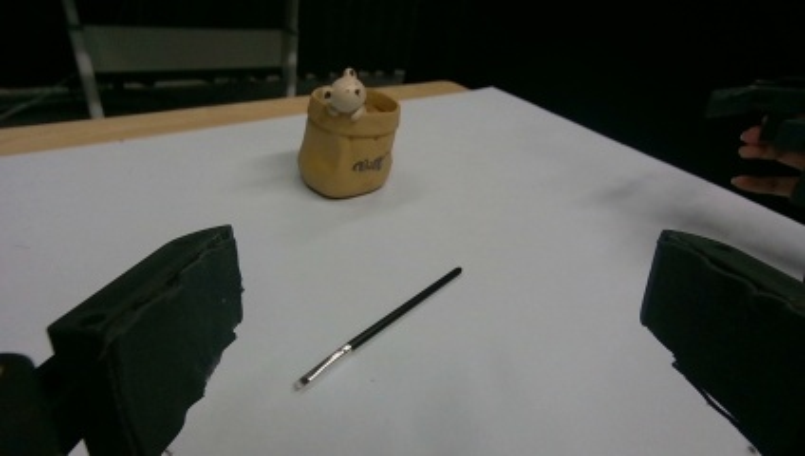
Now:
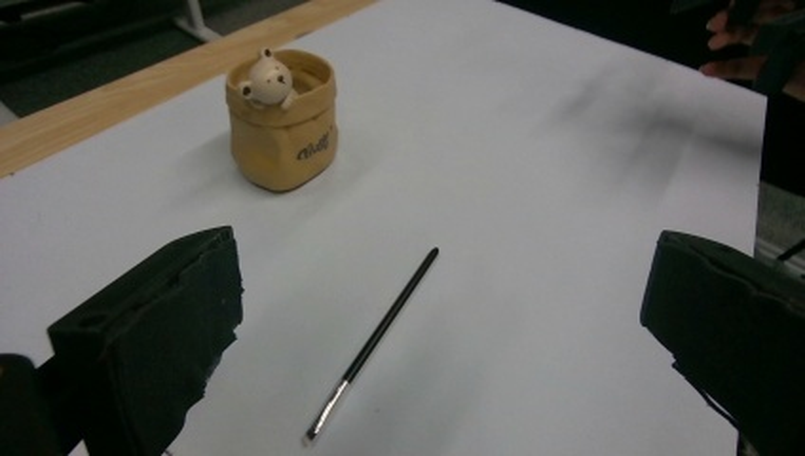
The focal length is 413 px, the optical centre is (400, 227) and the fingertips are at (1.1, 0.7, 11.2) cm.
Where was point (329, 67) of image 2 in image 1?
[397, 104]
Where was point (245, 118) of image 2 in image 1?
[319, 124]
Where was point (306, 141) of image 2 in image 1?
[364, 155]
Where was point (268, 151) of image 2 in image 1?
[330, 154]
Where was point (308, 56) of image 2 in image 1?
[383, 95]
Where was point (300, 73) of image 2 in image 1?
[372, 107]
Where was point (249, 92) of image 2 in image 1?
[329, 96]
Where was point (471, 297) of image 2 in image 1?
[485, 312]
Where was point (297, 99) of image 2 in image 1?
[365, 116]
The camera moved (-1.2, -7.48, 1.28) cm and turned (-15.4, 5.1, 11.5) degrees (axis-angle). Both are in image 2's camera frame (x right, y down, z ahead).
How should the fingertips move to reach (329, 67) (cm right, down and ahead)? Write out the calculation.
In image 1: (397, 104)
Lens distortion: small
Corrected for the turn = (397, 104) rotated by (15.4, -5.1, -11.5) degrees = (317, -24)
Parallax in y = -24 - 67 = -91 px
Pixels from centre = -24 - 227 = -251 px
Depth = (focal length * move down - pixels from centre * move ahead) / parallax = (413 * (-7.48) - (-251) * 1.28) / (-91) = (-3089.24 - (-321.28)) / (-91) = -2767.96 / (-91) = 30.4 cm
Right of the camera = (x - centre x) * depth / focal length = (329 - 400) * 30.4 / 413 = -5.2 cm
Down from the camera = (y - centre y) * depth / focal length = (67 - 227) * 30.4 / 413 = -11.8 cm
Offset = (right, down, depth) - fingertips = (-5.2, -11.8, 30.4) - (1.1, 0.7, 11.2) = (-6.3, -12.5, 19.2) cm
Between the fingers? no
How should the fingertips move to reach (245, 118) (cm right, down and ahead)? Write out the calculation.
In image 1: (319, 124)
Lens distortion: small
Corrected for the turn = (319, 124) rotated by (15.4, -5.1, -11.5) degrees = (235, 16)
Parallax in y = 16 - 118 = -102 px
Pixels from centre = 16 - 227 = -211 px
Depth = (focal length * move down - pixels from centre * move ahead) / parallax = (413 * (-7.48) - (-211) * 1.28) / (-102) = (-3089.24 - (-270.08)) / (-102) = -2819.16 / (-102) = 27.6 cm
Right of the camera = (x - centre x) * depth / focal length = (245 - 400) * 27.6 / 413 = -10.4 cm
Down from the camera = (y - centre y) * depth / focal length = (118 - 227) * 27.6 / 413 = -7.3 cm
Offset = (right, down, depth) - fingertips = (-10.4, -7.3, 27.6) - (1.1, 0.7, 11.2) = (-11.5, -8.0, 16.4) cm
Between the fingers? no
